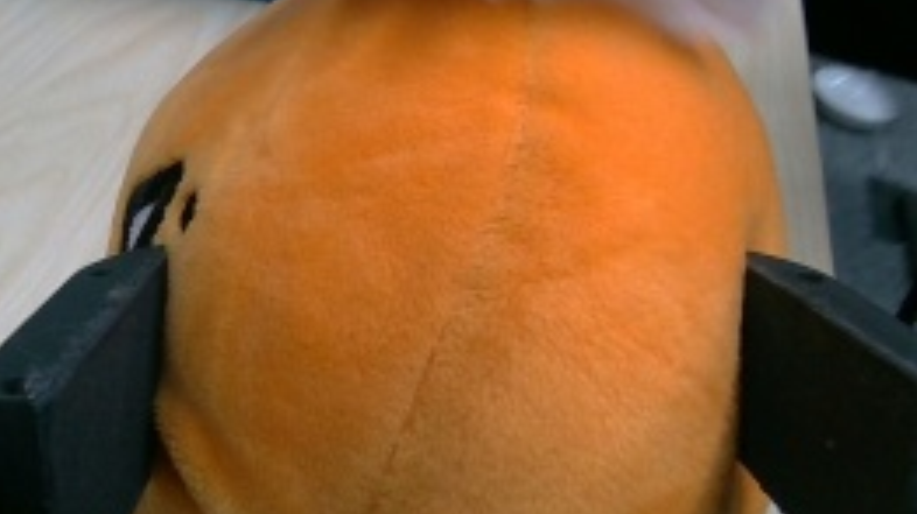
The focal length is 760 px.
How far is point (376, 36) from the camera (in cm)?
8.0
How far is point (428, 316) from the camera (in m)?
0.070
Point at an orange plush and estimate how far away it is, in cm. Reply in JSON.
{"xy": [453, 183], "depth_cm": 7.3}
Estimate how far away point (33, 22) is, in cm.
26.5
